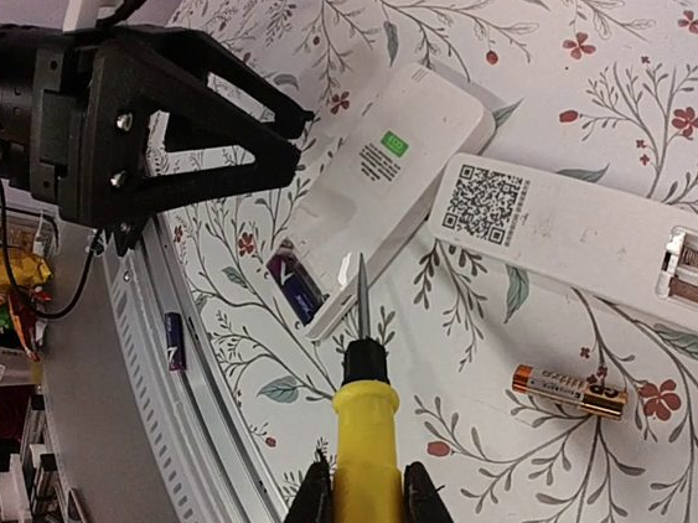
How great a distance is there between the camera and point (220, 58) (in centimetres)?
18.8

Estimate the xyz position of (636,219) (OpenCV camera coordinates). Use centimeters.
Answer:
(9.1, -1.3, 11.3)

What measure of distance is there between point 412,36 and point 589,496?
0.231 meters

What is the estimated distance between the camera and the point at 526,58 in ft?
0.537

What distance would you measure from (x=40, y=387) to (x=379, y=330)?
71.5cm

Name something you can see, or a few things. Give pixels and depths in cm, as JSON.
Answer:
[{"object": "dark battery", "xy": [171, 340], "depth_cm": 28.6}, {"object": "yellow-handled screwdriver", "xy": [361, 408], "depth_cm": 10.6}, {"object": "orange-and-black battery", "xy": [568, 391], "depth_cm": 12.8}]

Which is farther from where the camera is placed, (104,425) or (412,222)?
(104,425)

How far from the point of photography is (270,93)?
19.9 centimetres

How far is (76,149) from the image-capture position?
11.9cm

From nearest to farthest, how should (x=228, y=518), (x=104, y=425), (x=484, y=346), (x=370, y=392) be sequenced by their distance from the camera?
(x=370, y=392)
(x=484, y=346)
(x=228, y=518)
(x=104, y=425)

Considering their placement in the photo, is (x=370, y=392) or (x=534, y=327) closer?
(x=370, y=392)

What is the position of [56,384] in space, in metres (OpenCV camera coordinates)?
(-0.439, 0.183, 0.513)

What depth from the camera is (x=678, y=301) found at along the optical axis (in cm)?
10.2

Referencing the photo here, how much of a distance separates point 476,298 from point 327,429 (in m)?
0.099

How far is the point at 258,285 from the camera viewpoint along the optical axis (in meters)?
0.247

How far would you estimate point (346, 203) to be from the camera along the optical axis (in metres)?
0.192

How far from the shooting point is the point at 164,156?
361 mm

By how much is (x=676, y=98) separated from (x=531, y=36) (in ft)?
0.237
